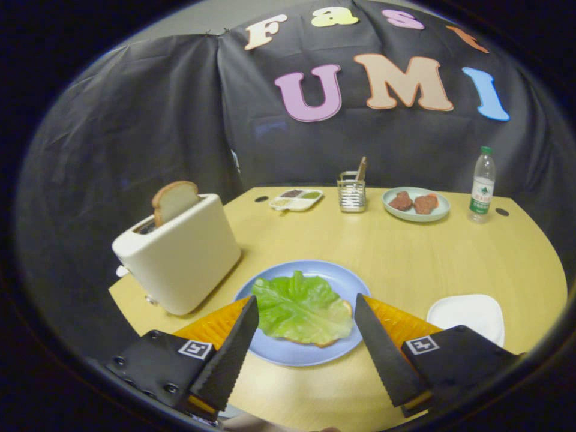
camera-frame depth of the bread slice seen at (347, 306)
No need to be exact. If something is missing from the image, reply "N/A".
~0.24 m
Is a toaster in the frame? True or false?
true
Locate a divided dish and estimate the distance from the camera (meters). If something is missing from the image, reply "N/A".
(297, 200), 0.67 m
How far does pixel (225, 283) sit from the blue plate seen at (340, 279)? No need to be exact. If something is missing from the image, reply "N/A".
~0.23 m
